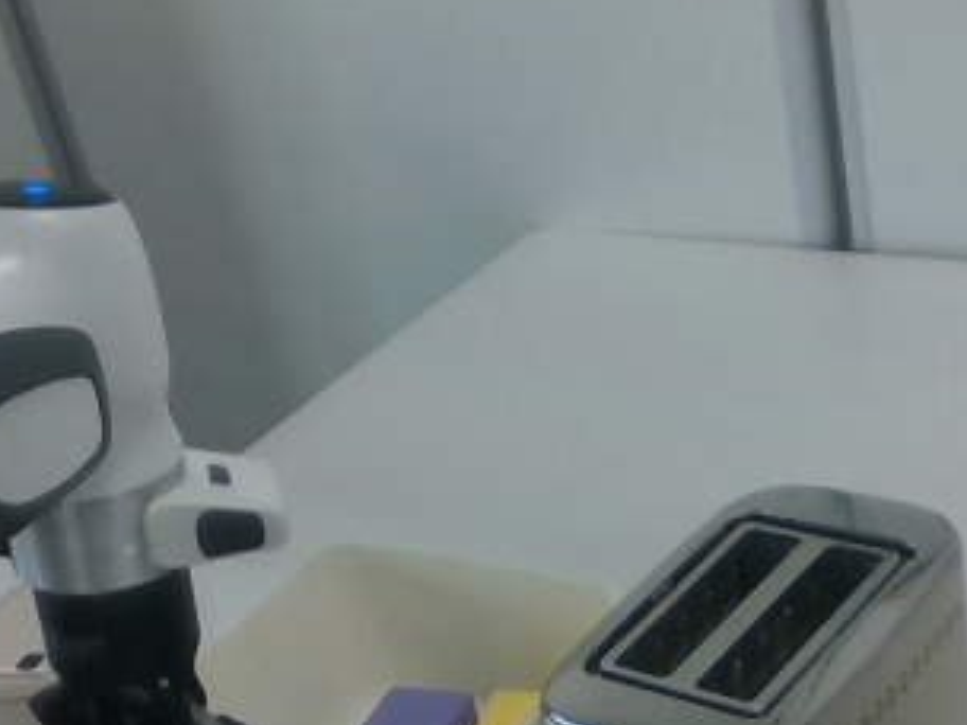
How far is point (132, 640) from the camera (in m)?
0.911
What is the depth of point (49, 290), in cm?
81.4
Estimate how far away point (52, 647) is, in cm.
92.5
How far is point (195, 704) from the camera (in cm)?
94.5
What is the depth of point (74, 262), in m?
0.821
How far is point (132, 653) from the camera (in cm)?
91.4
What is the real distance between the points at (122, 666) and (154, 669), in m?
0.016
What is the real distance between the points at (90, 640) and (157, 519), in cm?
7.1
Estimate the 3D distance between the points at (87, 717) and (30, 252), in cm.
25.5
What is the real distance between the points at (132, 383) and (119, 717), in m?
0.180
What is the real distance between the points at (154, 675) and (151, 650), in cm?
1.4
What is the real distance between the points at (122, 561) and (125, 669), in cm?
6.0
